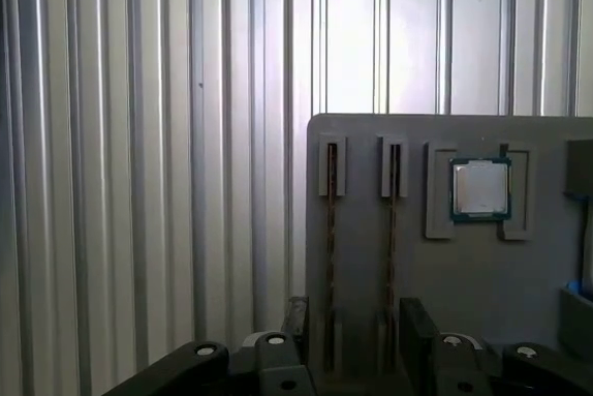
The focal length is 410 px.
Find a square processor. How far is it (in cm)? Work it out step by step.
Pixel: (480, 194)
Opposite edges: (479, 159), (481, 221)
Size in pixels = sqrt((481 - 479)^2 + (221 - 159)^2) = 62 px
Real size: about 3.7 cm
Distance = focal length * real size / size in pixels = 410 * 3.7 / 62 = 24.5 cm
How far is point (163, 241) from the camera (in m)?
0.266
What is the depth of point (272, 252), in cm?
26.4
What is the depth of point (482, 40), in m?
0.252
